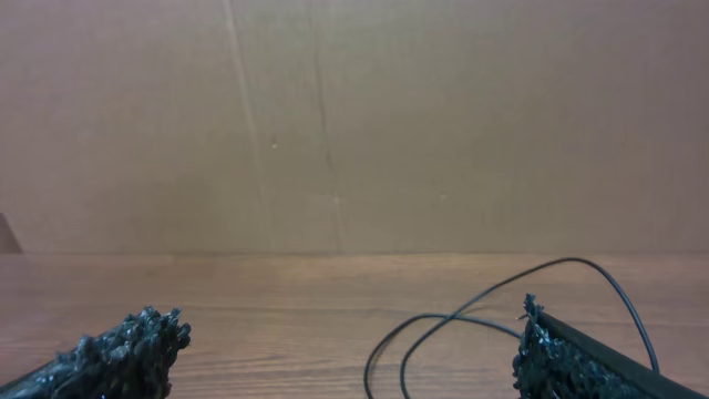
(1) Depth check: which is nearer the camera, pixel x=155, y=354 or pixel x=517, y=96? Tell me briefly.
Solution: Pixel x=155, y=354 is closer to the camera.
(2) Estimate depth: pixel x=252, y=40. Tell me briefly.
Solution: 59.0 cm, roughly.
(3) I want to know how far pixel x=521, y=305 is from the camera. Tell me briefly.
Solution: Somewhere near 51.6 cm.
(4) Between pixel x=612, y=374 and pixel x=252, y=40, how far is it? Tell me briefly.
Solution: Around 63.7 cm, point to point.
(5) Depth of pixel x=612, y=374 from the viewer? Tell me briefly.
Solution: Somewhere near 6.4 cm.
